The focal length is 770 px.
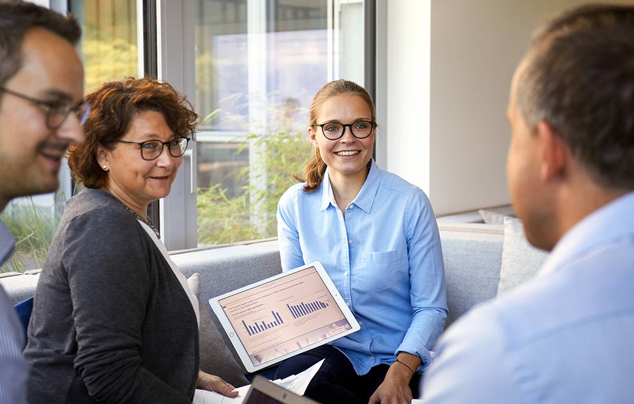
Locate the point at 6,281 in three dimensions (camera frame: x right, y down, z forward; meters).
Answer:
(-0.96, 0.24, 2.37)

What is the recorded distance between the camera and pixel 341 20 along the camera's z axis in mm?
4366

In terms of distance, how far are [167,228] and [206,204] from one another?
333 millimetres

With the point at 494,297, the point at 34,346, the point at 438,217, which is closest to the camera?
the point at 34,346

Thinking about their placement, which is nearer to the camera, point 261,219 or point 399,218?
point 399,218

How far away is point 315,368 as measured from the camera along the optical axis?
2075mm

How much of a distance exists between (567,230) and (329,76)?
3540 mm

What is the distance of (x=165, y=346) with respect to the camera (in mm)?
1763

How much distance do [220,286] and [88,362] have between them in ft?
4.16

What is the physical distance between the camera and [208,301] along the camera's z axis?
281 cm

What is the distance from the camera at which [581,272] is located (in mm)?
768

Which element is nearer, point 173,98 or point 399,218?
point 173,98

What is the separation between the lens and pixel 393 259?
261cm

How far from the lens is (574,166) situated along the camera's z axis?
0.83m

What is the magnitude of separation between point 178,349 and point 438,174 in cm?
269

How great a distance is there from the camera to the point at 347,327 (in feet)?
8.14

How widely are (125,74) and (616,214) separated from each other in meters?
2.54

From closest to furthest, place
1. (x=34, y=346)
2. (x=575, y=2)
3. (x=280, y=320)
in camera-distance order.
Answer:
(x=34, y=346) → (x=280, y=320) → (x=575, y=2)

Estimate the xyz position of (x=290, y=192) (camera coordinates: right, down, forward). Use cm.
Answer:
(-10, -4, 289)

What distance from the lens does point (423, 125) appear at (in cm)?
419

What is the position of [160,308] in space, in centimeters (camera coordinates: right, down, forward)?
(-36, 24, 175)

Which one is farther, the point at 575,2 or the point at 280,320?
the point at 575,2

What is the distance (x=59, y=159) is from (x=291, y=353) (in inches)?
56.1
